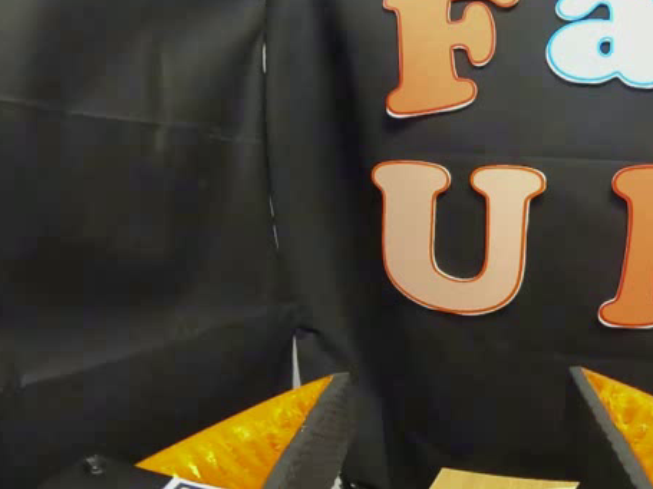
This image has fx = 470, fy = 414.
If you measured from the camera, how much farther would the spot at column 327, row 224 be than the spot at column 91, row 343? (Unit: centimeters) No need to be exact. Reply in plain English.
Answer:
Along the depth axis, the spot at column 327, row 224 lies beyond the spot at column 91, row 343 by 33 centimeters.
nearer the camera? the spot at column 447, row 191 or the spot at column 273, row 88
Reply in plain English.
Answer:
Of the spot at column 447, row 191 and the spot at column 273, row 88, the camera is closer to the spot at column 447, row 191.
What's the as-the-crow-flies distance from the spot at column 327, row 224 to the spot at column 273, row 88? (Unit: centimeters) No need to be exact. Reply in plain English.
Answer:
The distance of the spot at column 327, row 224 from the spot at column 273, row 88 is about 35 centimeters.
